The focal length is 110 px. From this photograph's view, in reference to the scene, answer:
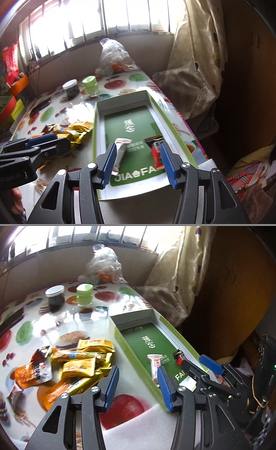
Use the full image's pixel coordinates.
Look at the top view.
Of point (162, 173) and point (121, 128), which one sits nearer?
point (162, 173)

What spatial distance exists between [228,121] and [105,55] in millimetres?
879

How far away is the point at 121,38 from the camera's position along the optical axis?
0.509 meters

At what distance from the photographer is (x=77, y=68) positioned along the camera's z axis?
0.551 metres

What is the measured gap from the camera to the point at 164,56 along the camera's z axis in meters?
0.625

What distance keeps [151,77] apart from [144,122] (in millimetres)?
522

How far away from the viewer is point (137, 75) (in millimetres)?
467

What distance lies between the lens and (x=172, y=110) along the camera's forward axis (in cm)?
27.5

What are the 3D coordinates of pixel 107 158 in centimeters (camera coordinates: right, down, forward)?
(-2.7, 3.7, 8.9)

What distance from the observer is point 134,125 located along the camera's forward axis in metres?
0.243

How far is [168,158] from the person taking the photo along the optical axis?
3.43 inches

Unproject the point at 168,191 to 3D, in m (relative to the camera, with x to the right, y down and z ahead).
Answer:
(0.049, 0.116, 0.132)

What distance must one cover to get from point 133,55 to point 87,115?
19.94 inches

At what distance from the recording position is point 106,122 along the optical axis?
262 mm

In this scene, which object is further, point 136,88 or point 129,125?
point 136,88

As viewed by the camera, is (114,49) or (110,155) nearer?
(110,155)

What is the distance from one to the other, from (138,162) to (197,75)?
0.559 m
